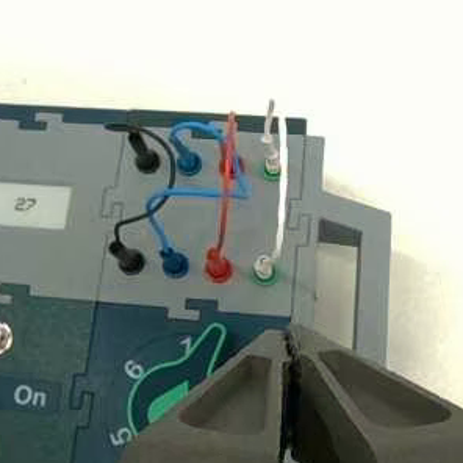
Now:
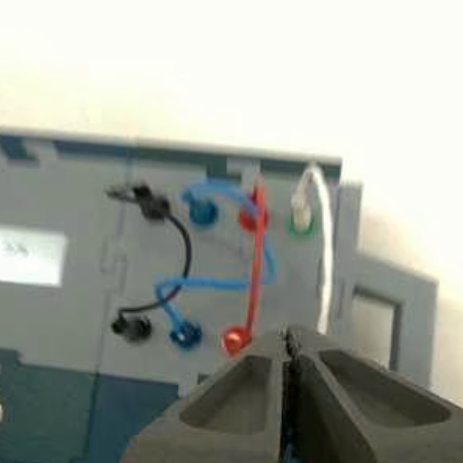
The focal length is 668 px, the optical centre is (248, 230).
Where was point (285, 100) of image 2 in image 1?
[262, 87]
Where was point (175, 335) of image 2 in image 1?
[165, 265]
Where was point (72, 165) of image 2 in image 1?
[76, 130]
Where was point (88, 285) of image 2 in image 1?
[89, 228]
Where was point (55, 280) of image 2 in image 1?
[61, 225]
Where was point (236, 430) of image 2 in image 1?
on the gripper
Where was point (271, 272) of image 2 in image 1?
[247, 211]
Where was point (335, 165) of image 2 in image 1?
[299, 120]
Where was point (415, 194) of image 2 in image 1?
[378, 162]
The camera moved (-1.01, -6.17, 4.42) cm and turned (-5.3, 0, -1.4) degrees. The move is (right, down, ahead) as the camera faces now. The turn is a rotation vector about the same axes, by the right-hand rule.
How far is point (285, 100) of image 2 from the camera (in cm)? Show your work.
In image 1: (262, 87)
Lens distortion: small
Corrected for the turn = (262, 87) rotated by (5.3, 0, 1.4) degrees = (267, 21)
Shift in y = 21 − 100 = -79 px
Pixels from centre = 21 − 230 = -209 px
Depth = (focal length × move down − pixels from centre × move ahead) / shift = (668 × (-6.17) − (-209) × 4.42) / (-79) = (-4121.56 − (-923.78)) / (-79) = -3197.78 / (-79) = 40.5 cm
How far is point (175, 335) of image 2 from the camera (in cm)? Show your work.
In image 1: (165, 265)
Lens distortion: small
Corrected for the turn = (165, 265) rotated by (5.3, 0, 1.4) degrees = (165, 201)
Shift in y = 201 − 335 = -134 px
Pixels from centre = 201 − 230 = -29 px
Depth = (focal length × move down − pixels from centre × move ahead) / shift = (668 × (-6.17) − (-29) × 4.42) / (-134) = (-4121.56 − (-128.18)) / (-134) = -3993.38 / (-134) = 29.8 cm
